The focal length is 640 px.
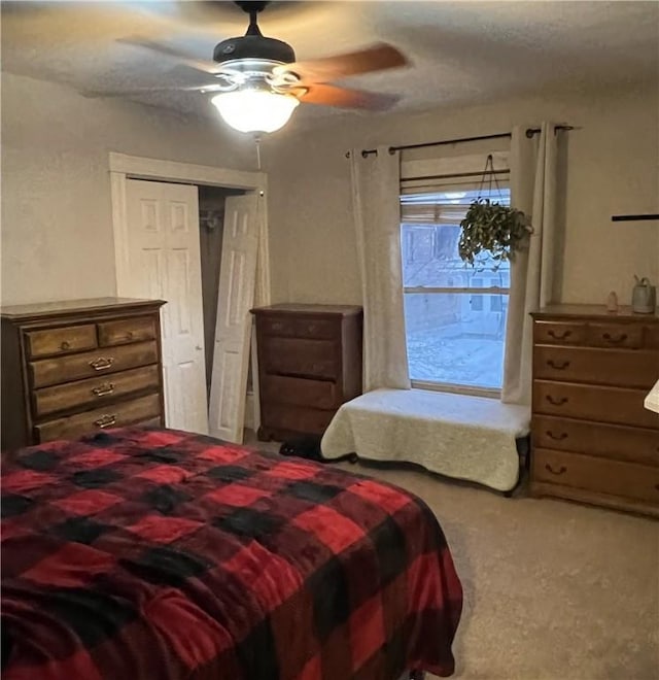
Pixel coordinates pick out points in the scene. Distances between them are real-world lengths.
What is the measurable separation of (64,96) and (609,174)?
127 inches

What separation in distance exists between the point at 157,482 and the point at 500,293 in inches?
120

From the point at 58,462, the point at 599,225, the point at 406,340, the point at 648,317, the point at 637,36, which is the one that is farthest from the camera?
the point at 406,340

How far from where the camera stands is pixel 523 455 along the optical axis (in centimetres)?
388

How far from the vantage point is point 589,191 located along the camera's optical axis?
396 cm

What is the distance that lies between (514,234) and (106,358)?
2.54 m

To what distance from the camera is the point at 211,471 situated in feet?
7.07

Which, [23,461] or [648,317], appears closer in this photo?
[23,461]

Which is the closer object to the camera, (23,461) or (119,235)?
(23,461)

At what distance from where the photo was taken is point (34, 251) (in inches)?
139

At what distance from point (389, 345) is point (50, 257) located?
235 cm

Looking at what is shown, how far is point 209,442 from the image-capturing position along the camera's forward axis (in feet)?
8.14

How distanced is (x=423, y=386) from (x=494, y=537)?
5.42 ft

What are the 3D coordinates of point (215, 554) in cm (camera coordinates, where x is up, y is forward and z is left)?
(-53, 158, 28)

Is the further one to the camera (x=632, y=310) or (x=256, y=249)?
(x=256, y=249)

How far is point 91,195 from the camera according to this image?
3.81 metres

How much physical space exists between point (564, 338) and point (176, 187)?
2698 millimetres

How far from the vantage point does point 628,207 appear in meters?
3.84

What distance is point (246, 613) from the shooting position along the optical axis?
1.43m

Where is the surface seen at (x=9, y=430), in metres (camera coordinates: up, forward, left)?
(-0.43, 3.05, 1.52)

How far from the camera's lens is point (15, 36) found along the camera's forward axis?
8.93 feet

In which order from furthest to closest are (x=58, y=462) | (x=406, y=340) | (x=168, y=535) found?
(x=406, y=340), (x=58, y=462), (x=168, y=535)

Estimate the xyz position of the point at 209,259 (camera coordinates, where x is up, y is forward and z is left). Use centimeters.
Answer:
(69, 547, 103)
